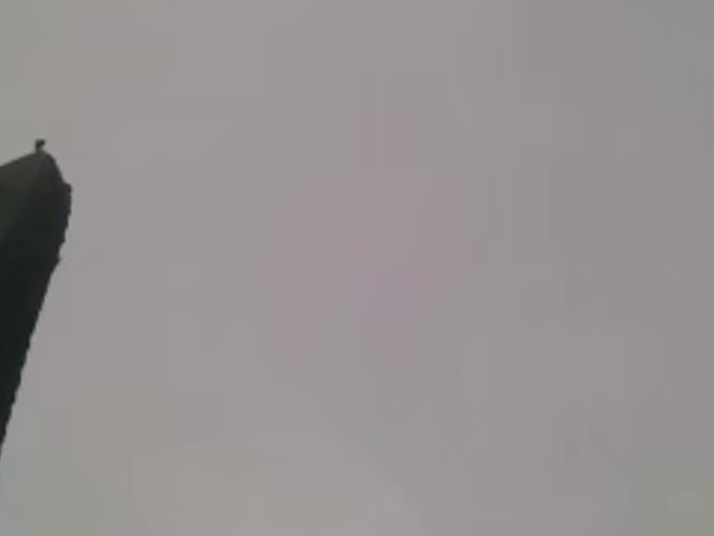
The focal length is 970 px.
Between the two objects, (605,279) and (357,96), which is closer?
(605,279)

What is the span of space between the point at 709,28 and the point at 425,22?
0.130 meters

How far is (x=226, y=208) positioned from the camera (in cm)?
33.6

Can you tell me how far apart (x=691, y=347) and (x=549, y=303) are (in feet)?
0.149

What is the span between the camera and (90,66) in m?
0.392

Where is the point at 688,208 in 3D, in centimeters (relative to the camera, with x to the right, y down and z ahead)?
(11.9, -2.1, 34.5)

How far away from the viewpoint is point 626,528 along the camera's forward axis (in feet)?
0.838

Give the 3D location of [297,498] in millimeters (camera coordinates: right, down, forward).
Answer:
(-16, 61, 258)

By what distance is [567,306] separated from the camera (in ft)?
1.018

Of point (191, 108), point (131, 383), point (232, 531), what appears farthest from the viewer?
point (191, 108)

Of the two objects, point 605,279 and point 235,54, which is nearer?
point 605,279

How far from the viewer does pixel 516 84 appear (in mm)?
395

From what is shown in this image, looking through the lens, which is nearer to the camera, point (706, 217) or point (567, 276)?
point (567, 276)

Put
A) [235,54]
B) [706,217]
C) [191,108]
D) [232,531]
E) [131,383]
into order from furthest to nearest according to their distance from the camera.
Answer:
1. [235,54]
2. [191,108]
3. [706,217]
4. [131,383]
5. [232,531]

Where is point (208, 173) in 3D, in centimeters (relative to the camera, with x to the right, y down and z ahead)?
(-5.4, -3.5, 34.8)

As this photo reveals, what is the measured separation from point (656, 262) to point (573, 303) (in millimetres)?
38

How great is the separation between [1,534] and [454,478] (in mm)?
120

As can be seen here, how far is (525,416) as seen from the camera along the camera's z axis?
279 mm

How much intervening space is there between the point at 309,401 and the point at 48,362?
79 millimetres

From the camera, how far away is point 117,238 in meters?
0.323

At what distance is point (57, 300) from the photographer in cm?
30.3

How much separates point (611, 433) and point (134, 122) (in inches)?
8.25

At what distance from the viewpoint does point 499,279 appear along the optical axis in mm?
317
